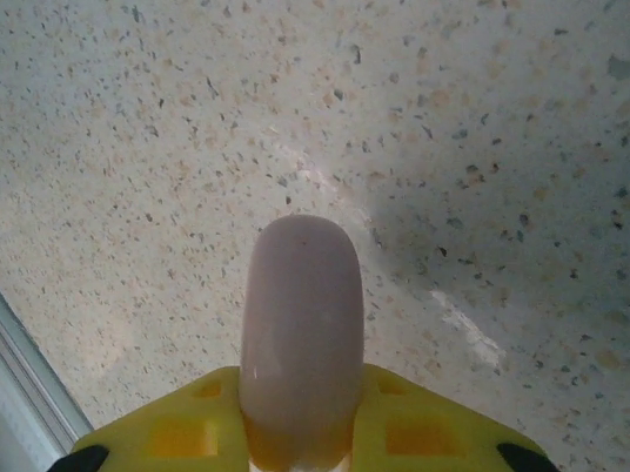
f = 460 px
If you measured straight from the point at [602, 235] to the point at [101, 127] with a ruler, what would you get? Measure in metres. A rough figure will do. 0.17
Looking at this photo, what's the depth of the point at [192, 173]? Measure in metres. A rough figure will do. 0.16
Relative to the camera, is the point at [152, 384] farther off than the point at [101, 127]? Yes.
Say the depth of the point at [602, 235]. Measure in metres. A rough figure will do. 0.09
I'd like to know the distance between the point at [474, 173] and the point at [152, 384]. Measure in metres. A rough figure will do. 0.19
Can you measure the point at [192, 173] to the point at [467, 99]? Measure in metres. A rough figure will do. 0.10
